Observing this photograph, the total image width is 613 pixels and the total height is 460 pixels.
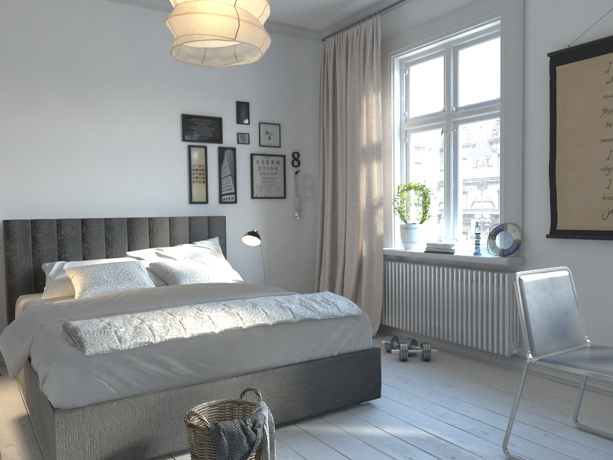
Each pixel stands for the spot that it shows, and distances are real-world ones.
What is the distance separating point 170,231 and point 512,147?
105 inches

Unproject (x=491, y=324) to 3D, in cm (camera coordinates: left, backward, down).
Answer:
(-124, -357, 57)

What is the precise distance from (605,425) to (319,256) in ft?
9.23

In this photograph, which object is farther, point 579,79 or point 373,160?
point 373,160

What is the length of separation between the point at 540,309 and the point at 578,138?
1.33 m

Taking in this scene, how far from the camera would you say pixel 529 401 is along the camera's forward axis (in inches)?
116

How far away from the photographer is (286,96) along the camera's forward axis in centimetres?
507

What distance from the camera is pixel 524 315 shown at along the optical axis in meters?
2.27

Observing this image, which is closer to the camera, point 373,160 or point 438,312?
point 438,312

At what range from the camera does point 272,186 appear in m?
5.02

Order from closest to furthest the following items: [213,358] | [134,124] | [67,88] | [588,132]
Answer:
[213,358] → [588,132] → [67,88] → [134,124]

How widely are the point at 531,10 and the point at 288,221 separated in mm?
2702

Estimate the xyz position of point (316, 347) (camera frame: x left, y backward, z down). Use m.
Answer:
(-0.05, -2.70, 0.55)

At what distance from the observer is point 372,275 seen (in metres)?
4.47

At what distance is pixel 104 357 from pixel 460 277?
8.28 feet

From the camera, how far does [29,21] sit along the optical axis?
3870 mm

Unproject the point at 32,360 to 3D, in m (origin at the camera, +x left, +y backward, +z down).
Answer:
(1.26, -2.45, 0.56)

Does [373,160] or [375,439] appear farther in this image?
[373,160]

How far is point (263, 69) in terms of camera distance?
4.93 metres

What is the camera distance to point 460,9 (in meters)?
3.83

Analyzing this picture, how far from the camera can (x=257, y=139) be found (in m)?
4.92

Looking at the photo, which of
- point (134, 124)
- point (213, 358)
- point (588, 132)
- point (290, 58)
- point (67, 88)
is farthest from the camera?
point (290, 58)

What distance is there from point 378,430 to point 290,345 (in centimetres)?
60
